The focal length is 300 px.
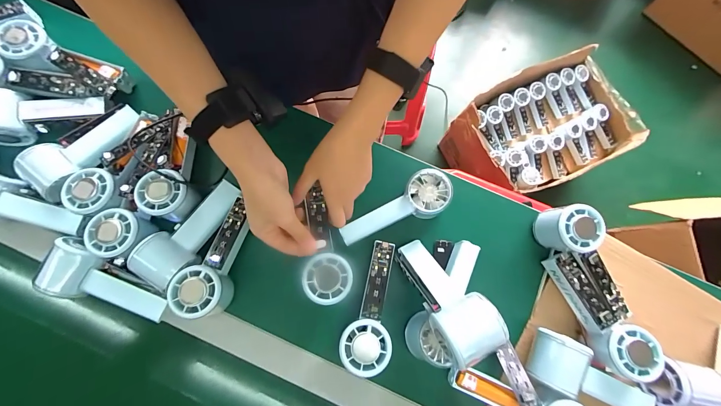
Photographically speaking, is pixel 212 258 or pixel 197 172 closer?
pixel 212 258

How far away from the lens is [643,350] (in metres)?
0.342

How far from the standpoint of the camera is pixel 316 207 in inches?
15.26

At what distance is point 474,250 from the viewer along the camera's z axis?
0.387m

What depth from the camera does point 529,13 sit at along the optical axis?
5.206ft

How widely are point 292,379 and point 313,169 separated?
27.3cm

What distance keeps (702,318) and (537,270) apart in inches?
9.22

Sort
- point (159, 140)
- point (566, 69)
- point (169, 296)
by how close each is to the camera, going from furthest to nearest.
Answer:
point (566, 69), point (159, 140), point (169, 296)

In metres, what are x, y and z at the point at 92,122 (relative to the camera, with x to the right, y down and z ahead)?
(-0.362, -0.109, 0.411)

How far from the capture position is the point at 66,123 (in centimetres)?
41.3

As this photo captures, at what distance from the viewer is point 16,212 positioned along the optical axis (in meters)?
0.380

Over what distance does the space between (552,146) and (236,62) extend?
1.009 meters

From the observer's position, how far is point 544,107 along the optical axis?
1.004 m

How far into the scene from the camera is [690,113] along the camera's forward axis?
4.314 feet

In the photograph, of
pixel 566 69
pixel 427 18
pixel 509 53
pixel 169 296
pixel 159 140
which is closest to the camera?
pixel 427 18

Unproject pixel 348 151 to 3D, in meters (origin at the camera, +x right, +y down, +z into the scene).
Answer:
(-0.013, -0.055, 0.324)

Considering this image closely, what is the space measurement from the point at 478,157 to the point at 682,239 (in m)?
0.537

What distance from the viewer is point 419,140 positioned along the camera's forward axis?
1242 millimetres

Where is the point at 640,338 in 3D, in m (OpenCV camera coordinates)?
(0.318, 0.154, 0.346)

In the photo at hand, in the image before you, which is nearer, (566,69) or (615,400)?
(615,400)

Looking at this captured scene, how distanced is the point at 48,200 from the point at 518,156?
108.1cm

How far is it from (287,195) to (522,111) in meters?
0.943
